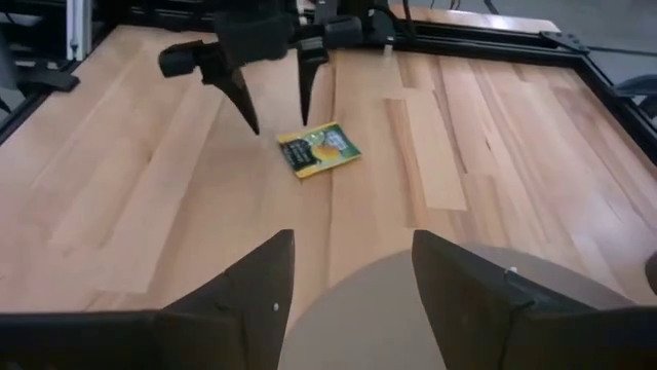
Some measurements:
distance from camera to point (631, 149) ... 41.3 centimeters
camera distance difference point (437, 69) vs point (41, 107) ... 12.6 centimeters
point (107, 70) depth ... 42.7 centimeters
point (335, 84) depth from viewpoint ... 44.7 centimeters
